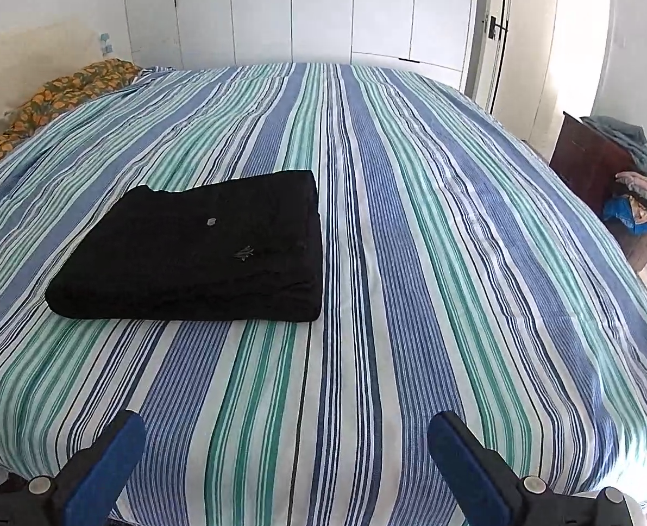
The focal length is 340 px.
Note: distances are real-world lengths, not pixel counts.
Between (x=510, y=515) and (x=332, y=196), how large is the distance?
44.5 centimetres

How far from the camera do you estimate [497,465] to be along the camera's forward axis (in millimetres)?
69

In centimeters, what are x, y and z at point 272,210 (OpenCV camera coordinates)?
(-5.3, -5.6, 34.9)

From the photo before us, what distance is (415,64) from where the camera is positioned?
1.983m

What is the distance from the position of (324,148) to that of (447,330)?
42.5 centimetres

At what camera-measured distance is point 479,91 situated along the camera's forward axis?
2172 millimetres

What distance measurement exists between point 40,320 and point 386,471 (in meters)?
0.375

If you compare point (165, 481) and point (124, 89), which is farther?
point (124, 89)

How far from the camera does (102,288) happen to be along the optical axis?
273 mm

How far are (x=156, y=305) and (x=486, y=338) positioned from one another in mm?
315

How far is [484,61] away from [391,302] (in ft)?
8.611

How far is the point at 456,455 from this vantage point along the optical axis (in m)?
0.084

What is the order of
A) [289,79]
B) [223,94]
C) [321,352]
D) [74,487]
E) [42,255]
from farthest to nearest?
[289,79] > [223,94] > [42,255] > [321,352] > [74,487]

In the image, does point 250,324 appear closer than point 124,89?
Yes

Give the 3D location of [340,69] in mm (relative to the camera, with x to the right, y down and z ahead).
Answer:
(99, -888, 1343)

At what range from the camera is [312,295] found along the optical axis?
0.933 feet

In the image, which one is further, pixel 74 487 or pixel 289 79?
pixel 289 79

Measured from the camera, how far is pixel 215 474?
180mm

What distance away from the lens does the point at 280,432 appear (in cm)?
20.9

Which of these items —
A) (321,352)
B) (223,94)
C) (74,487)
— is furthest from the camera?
(223,94)

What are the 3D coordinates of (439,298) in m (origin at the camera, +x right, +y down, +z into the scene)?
(0.121, 0.033, 0.330)

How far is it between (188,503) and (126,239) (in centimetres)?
28.4

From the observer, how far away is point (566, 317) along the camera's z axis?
32.3cm
